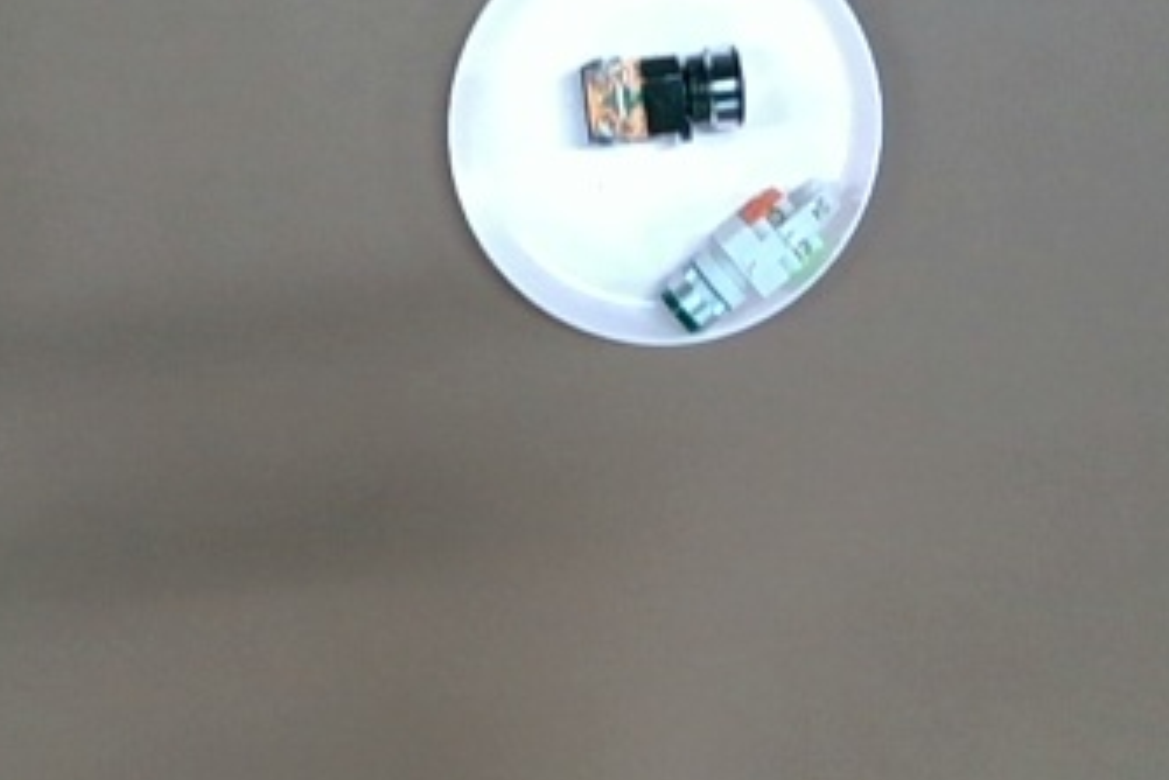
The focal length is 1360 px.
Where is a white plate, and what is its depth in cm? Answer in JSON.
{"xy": [586, 225], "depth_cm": 60.0}
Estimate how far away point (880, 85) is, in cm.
58.8
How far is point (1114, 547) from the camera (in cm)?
63.1
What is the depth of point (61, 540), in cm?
63.8
